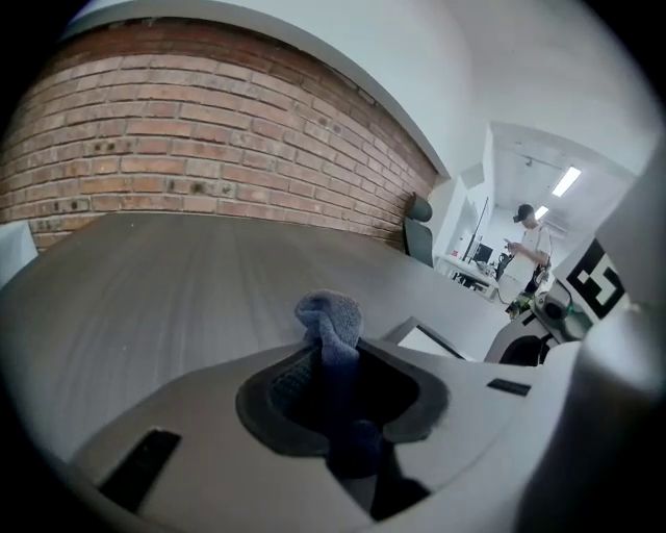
Please tell me the depth of the spot at pixel (284, 189) as seen from the camera.
(A) 4.8 in
(B) 21.8 in
(C) 10.2 in

B

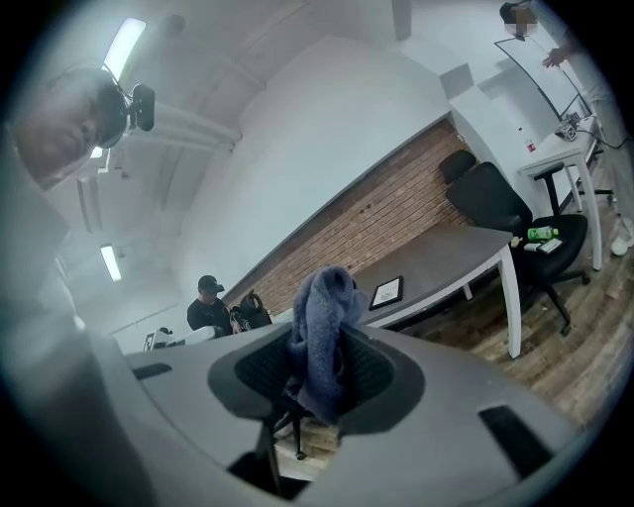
Please tell me the depth of the spot at pixel (232, 352) as seen from the camera.
(A) 2.2 in
(B) 1.4 in
(C) 3.4 in
(D) 0.9 in

A

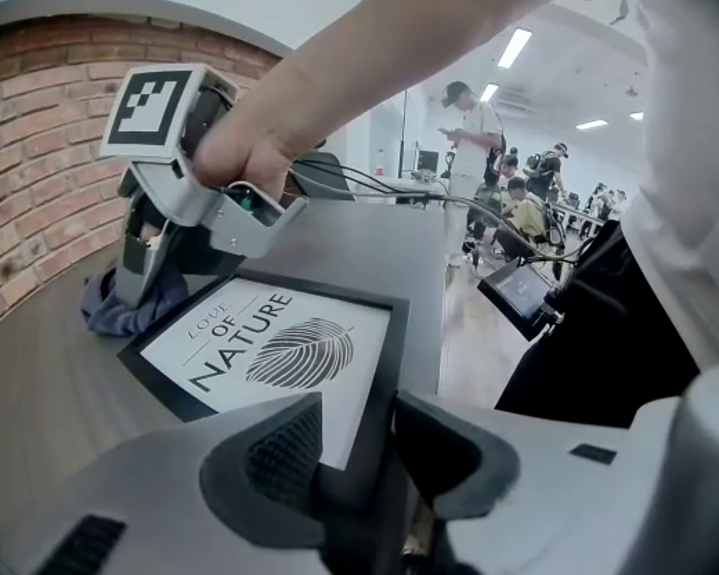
Please tell me the depth of the spot at pixel (201, 213) as seen from the camera.
(A) 4.3 in
(B) 6.4 in

A

